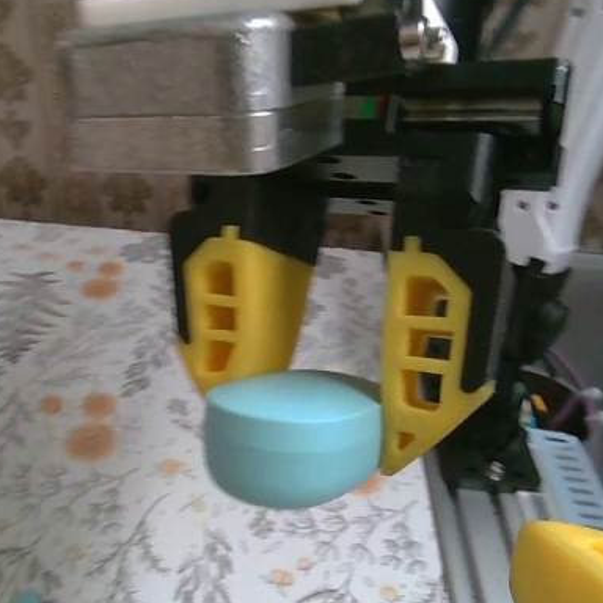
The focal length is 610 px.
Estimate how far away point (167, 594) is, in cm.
37.4
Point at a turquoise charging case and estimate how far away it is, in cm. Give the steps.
Location: (291, 438)
Endpoints: (204, 439), (380, 439)
Size in the image = 380 - 204 = 176 px
True size ≈ 4.4 cm
Distance = focal length × true size / size in the image = 610 × 4.4 / 176 = 15.2 cm
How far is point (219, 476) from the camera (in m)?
0.153
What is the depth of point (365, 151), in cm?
14.4
